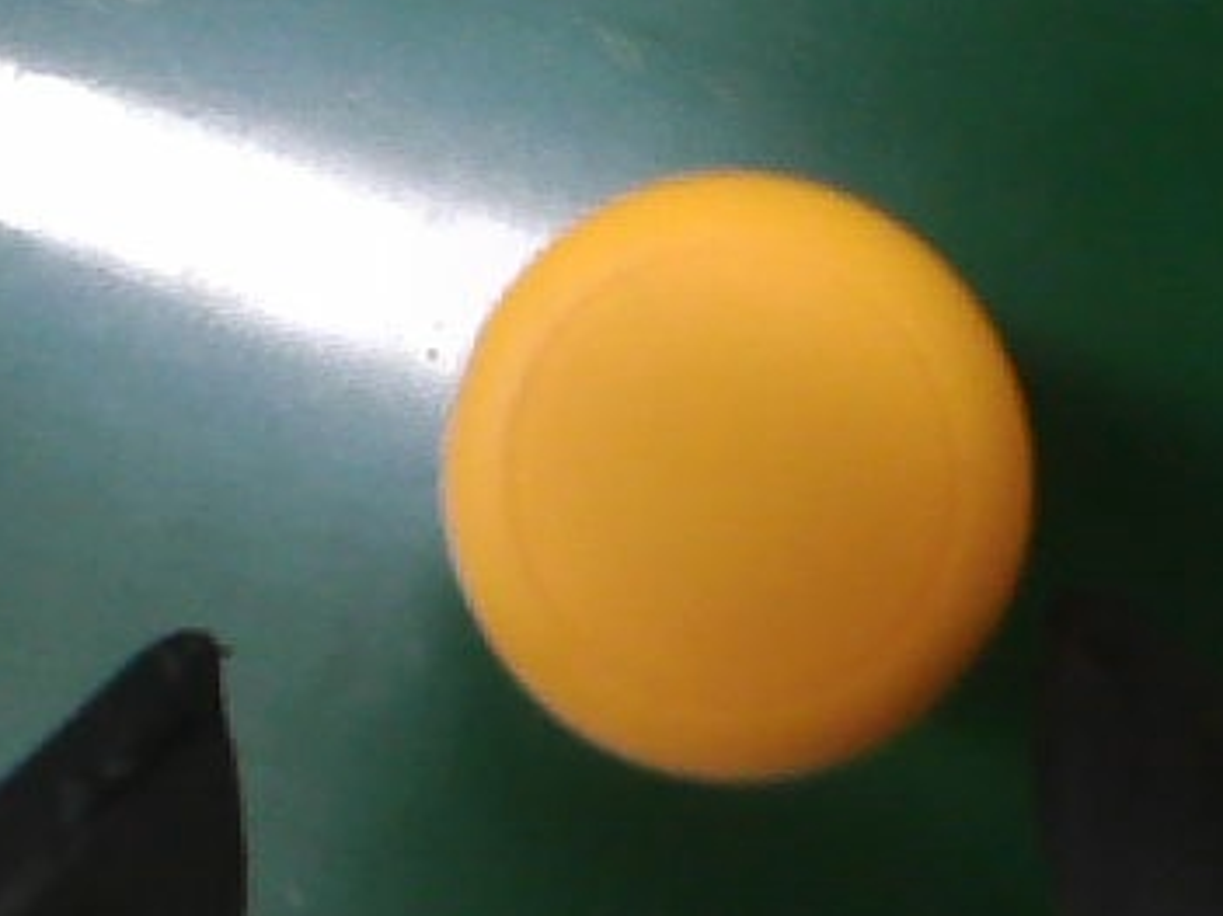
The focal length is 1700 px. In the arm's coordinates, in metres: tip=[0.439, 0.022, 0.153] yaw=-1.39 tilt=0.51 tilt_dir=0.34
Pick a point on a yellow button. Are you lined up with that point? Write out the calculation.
Yellow button: pixel (743, 468)
Where the gripper would land: (649, 747)
Error right in the image ≈ 0.008 m
Error up in the image ≈ 0.019 m
Image right, in the arm's axes = (cos(yaw), sin(yaw)) = (cos(-1.39), sin(-1.39)) = (0.180, -0.984)
Image up, in the arm's axes = (-sin(yaw), cos(yaw)) = (0.984, 0.180)
Move = error right × image right + error up × image up = 0.008 × (0.180, -0.984) + 0.019 × (0.984, 0.180) = (0.020, -0.004) m
Goal = tip + move = (0.439, 0.022) + (0.020, -0.004) = (0.459, 0.018) m
Length of the move = √(0.020² + (-0.004)²) = 0.02040 m
Lined up (within 0.02 m)? 0.02040 ≥ 0.02, so no
